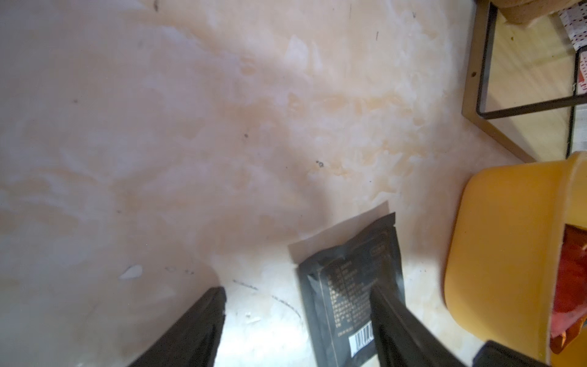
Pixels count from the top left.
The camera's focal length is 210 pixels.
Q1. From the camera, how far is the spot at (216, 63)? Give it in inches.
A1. 3.7 in.

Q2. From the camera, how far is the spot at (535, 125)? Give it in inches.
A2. 10.0 in.

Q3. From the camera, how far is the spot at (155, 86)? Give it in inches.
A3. 3.3 in.

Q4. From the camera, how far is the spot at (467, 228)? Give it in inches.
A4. 6.8 in.

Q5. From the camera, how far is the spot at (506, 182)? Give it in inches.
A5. 6.4 in.

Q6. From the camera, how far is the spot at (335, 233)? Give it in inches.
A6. 5.1 in.

